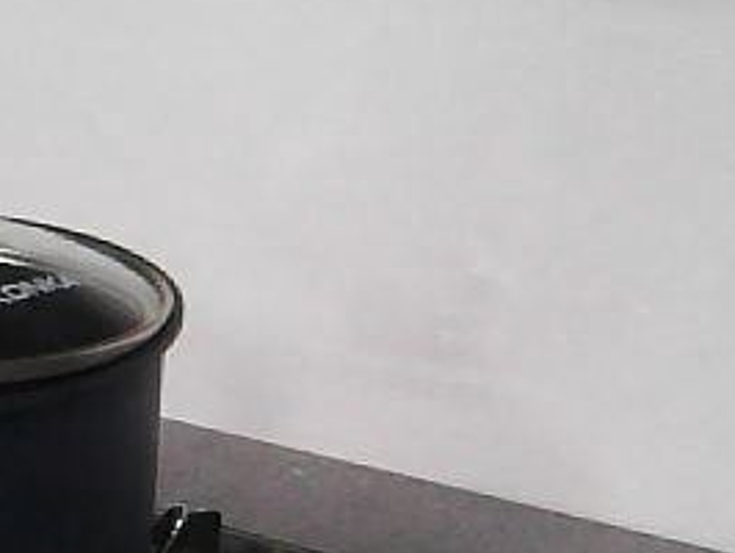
1. camera to the surface at (x=471, y=241) distance pls
(in cm) Round it. Write numbers in words.
Fifty-eight centimetres
2. Estimate how far from the lens the surface at (x=313, y=81) is. (in cm) Round it. Write numbers in words.
Fifty-eight centimetres
3. the surface at (x=114, y=308) further from lens than the surface at (x=410, y=87)
True or false?
False
4. The surface at (x=473, y=488) and the surface at (x=471, y=241): distance? (in cm) Round it. Write numbers in words.
Twelve centimetres
5. Now find how far the surface at (x=313, y=81) is from the surface at (x=410, y=87). (in cm) Round it. Write numbers in words.
Four centimetres
